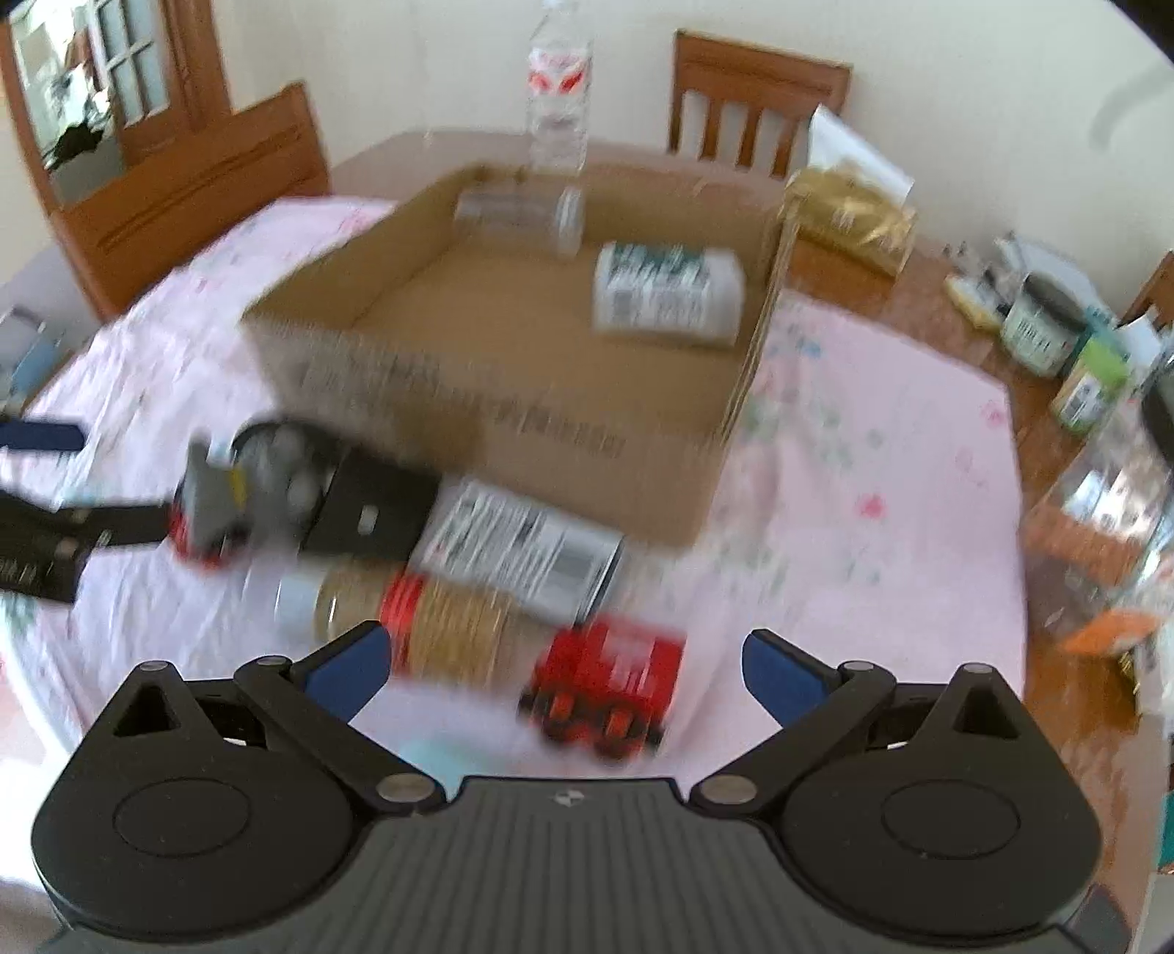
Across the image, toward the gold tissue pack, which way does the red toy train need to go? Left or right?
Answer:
right
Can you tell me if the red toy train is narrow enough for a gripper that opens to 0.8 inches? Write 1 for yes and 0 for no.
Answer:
0
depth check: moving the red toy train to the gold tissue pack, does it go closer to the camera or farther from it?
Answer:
farther
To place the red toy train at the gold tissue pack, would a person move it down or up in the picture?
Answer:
up
